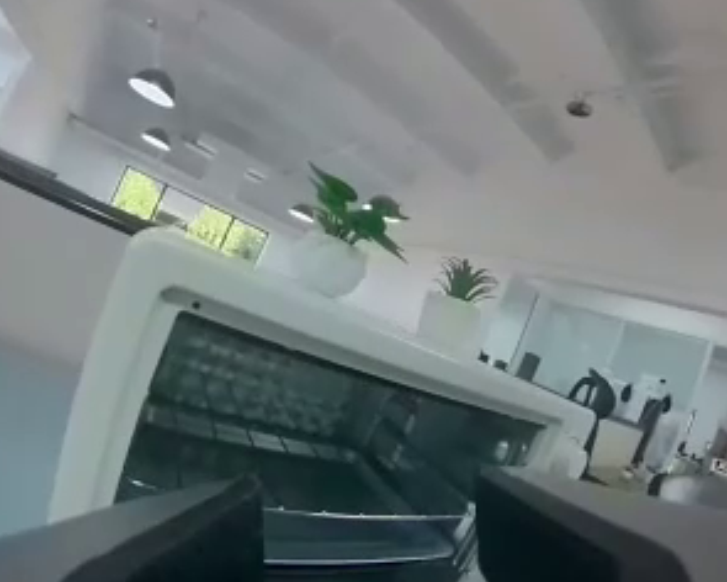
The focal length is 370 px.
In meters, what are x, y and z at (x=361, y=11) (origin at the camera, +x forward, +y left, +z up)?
(2.935, 0.027, 2.565)

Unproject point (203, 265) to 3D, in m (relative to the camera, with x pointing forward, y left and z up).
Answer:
(0.145, 0.065, 0.010)

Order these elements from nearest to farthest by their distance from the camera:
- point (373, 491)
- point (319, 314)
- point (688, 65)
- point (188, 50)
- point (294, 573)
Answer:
point (319, 314)
point (294, 573)
point (373, 491)
point (688, 65)
point (188, 50)

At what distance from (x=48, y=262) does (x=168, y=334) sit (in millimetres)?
502

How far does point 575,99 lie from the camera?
7.310ft

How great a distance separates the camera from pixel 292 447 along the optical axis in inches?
17.60

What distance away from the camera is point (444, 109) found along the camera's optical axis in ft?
12.625

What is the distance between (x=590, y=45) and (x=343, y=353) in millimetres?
3448

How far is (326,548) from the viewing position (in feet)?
0.877

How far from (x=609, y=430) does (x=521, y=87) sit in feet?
10.020

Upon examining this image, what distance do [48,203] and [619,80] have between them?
3.703m

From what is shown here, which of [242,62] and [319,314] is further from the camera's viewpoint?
[242,62]

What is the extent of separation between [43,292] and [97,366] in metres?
0.503

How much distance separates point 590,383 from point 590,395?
0.045 metres

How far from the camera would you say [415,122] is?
4.163 meters

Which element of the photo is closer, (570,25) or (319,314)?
(319,314)

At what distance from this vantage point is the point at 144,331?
140 mm

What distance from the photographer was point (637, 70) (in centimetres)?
229.2

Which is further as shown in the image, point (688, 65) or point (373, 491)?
point (688, 65)

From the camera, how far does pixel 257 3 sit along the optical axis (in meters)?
3.018

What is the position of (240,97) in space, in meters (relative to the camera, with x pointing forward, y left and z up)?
(4.293, 1.568, 2.459)

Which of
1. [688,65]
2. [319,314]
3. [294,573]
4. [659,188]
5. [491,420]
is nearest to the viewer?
[319,314]

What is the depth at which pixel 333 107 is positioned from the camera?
422.5 cm
